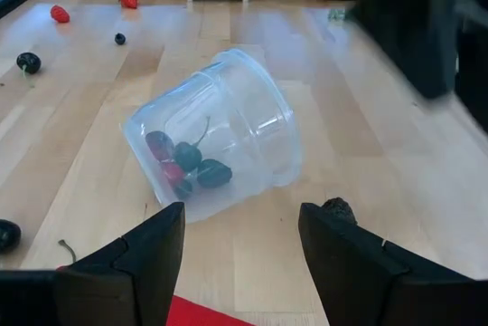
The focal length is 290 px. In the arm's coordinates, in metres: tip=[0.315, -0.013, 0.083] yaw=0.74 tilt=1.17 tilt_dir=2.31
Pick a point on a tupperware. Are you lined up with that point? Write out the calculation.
Tupperware: pixel (224, 136)
Spot straight below the gripper: (233, 311)
Offset right in the image ≈ -0.006 m
Offset up in the image ≈ 0.063 m
Image right, in the arm's axes = (cos(yaw), sin(yaw)) = (cos(0.74), sin(0.74)) = (0.738, 0.674)
Image up, in the arm's axes = (-sin(yaw), cos(yaw)) = (-0.674, 0.738)
Move = offset right · image right + offset up · image up = -0.006 · (0.738, 0.674) + 0.063 · (-0.674, 0.738) = (-0.047, 0.042) m
Target = tip + move = (0.315, -0.013) + (-0.047, 0.042) = (0.268, 0.029) m
Distance to move = √((-0.047)² + 0.042²) = 0.063 m
Lined up (within 0.02 m)? 0.063 ≥ 0.02, so no
